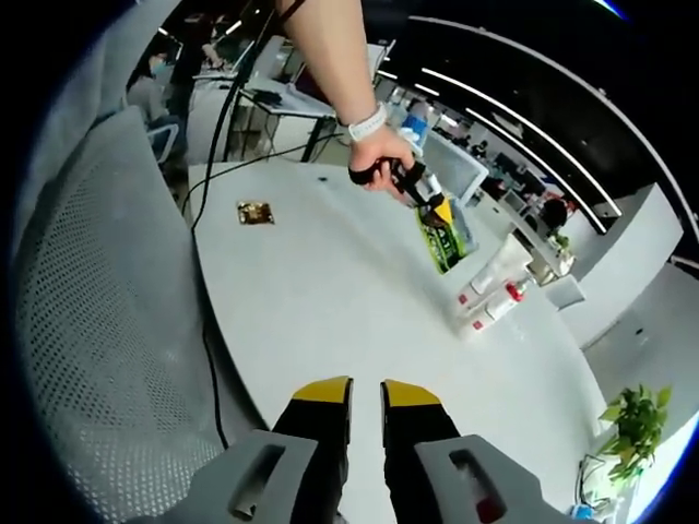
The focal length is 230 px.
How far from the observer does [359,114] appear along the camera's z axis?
233mm

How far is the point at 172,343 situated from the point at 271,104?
2.219 feet

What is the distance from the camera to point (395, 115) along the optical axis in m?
2.732

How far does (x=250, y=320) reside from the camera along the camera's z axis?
0.240 meters

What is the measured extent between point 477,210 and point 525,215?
1.900 metres

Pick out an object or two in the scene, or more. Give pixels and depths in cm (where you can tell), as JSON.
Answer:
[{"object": "white table", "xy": [328, 317], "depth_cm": 29.3}, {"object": "green pouch", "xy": [446, 238], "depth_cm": 37.7}, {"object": "black cable", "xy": [211, 365]}, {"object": "small brown packet", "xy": [255, 213], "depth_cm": 36.2}]

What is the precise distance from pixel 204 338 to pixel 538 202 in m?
5.190

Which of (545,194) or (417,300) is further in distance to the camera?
(545,194)

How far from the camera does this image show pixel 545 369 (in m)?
0.456

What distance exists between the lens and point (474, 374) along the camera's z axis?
1.095 feet

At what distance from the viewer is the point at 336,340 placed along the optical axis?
0.908 feet

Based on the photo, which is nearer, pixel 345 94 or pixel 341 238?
pixel 345 94

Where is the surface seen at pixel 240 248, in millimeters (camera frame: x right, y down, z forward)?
(-178, -37, 301)

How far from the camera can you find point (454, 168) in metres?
1.128

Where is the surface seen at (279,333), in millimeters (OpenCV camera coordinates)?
(-97, 69, 247)

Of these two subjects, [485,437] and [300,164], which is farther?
[300,164]

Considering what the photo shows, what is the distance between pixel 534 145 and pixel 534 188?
1411 millimetres

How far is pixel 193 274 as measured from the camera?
246mm
